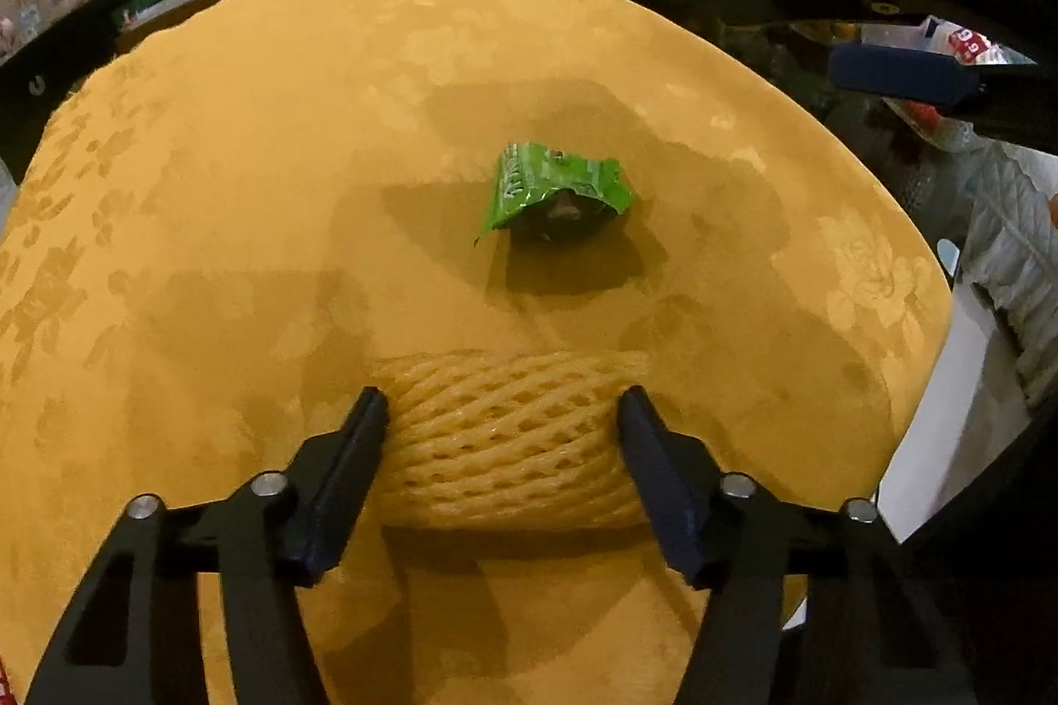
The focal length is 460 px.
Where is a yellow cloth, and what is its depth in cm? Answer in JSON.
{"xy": [251, 208], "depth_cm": 17.6}
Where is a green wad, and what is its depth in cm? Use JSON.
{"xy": [547, 195], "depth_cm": 14.2}
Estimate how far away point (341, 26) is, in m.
0.299
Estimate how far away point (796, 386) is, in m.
0.130
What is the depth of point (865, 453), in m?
0.113
